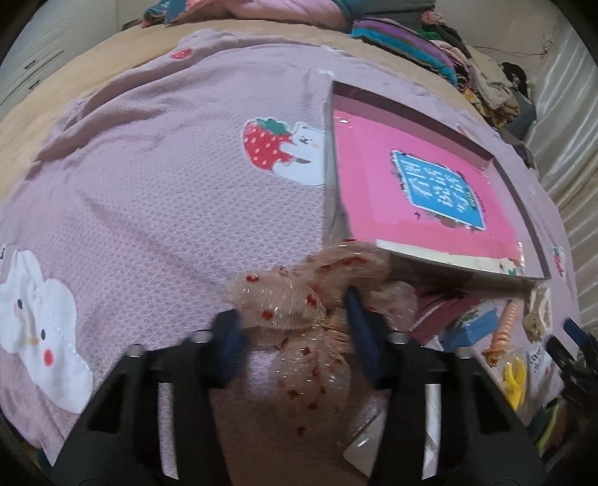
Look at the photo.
**Judging by depth only, is the spot at [308, 108] nearer to the viewer than the spot at [328, 369]?**
no

**What's the distance from my viewpoint to the spot at [413, 116]?**
9.9 inches

**Which one is closer to the lens, the spot at [310, 265] or the spot at [464, 236], in this image?**
the spot at [310, 265]

**Need depth of the spot at [115, 290] from the camera.**
4.1 inches

**Please report the distance between the lens and the spot at [159, 331].**
4.0 inches

